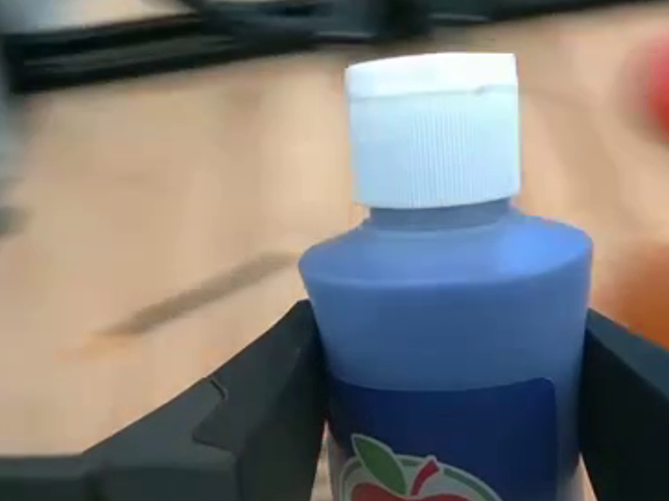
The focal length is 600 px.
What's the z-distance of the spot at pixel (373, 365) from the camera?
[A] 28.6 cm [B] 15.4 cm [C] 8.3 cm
C
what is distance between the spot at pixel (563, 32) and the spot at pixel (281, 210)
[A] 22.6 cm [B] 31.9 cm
B
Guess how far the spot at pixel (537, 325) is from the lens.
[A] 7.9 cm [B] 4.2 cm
A
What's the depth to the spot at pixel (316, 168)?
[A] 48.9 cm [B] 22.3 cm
A
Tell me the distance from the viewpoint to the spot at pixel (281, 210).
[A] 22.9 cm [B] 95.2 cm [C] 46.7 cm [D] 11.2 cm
C
